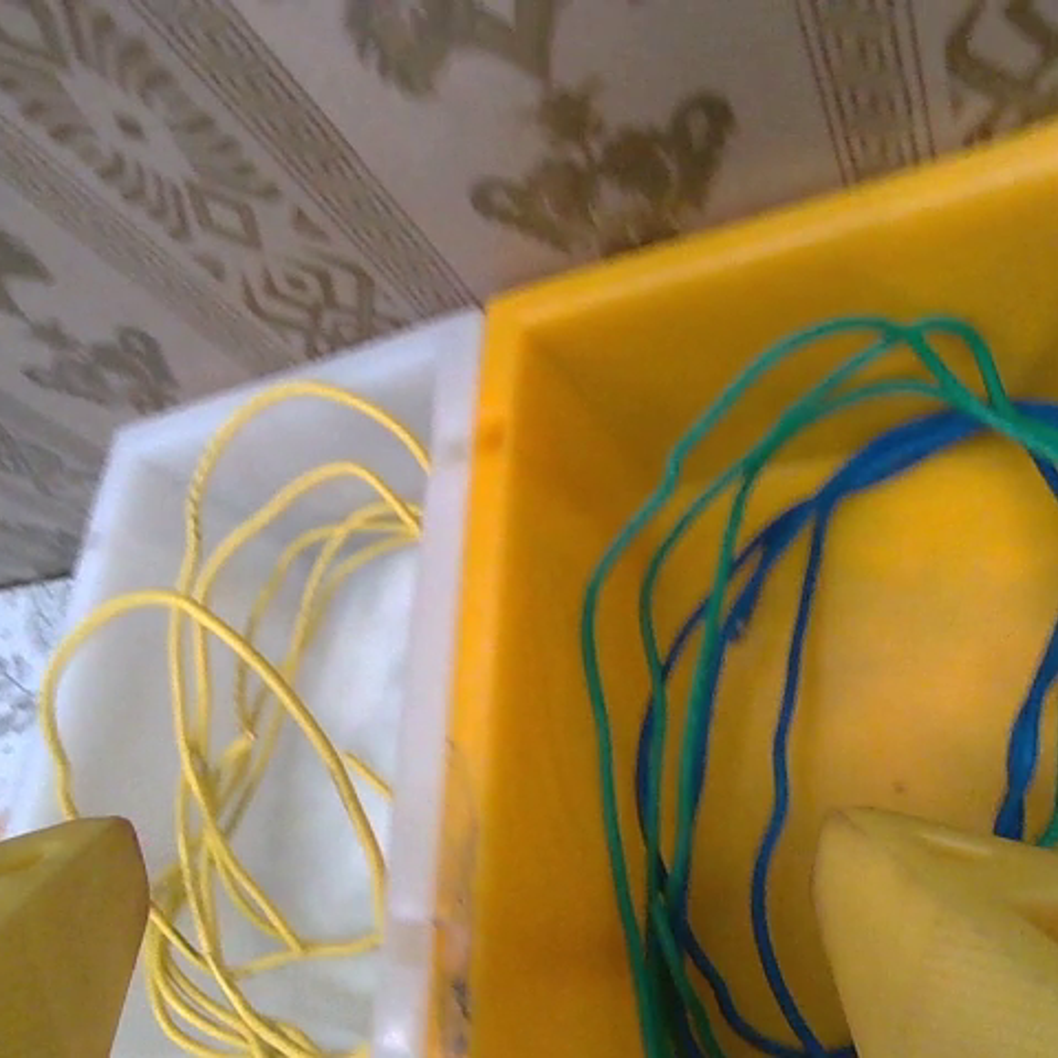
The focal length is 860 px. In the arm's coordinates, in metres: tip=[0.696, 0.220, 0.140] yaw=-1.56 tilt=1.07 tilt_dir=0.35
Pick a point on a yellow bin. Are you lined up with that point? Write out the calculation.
Yellow bin: at (1028, 236)
Going straight down, the gripper lands at: (760, 937)
Error right in the image ≈ 0.080 m
Error up in the image ≈ 0.097 m
Image right, in the arm's axes = (cos(yaw), sin(yaw)) = (cos(-1.56), sin(-1.56)) = (0.011, -1.000)
Image up, in the arm's axes = (-sin(yaw), cos(yaw)) = (1.000, 0.011)
Move = error right * image right + error up * image up = 0.080 * (0.011, -1.000) + 0.097 * (1.000, 0.011) = (0.098, -0.079) m
Target = tip + move = (0.696, 0.220) + (0.098, -0.079) = (0.794, 0.141) m
Distance to move = sqrt(0.098^2 + (-0.079)^2) = 0.126 m
Lined up (within 0.02 m)? 0.126 >= 0.02, so no
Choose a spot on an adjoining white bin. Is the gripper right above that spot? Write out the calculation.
Adjoining white bin: at (378, 673)
Going straight down, the gripper lands at: (760, 937)
Error right in the image ≈ -0.101 m
Error up in the image ≈ 0.080 m
Image right, in the arm's axes = (cos(yaw), sin(yaw)) = (cos(-1.56), sin(-1.56)) = (0.011, -1.000)
Image up, in the arm's axes = (-sin(yaw), cos(yaw)) = (1.000, 0.011)
Move = error right * image right + error up * image up = -0.101 * (0.011, -1.000) + 0.080 * (1.000, 0.011) = (0.079, 0.102) m
Target = tip + move = (0.696, 0.220) + (0.079, 0.102) = (0.775, 0.322) m
Distance to move = sqrt(0.079^2 + 0.102^2) = 0.129 m
Lined up (within 0.02 m)? 0.129 >= 0.02, so no
